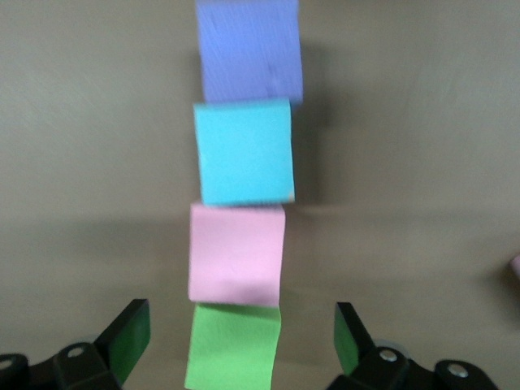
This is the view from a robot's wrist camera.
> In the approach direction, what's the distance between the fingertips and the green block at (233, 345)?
4.1 cm.
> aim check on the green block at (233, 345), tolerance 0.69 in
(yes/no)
No.
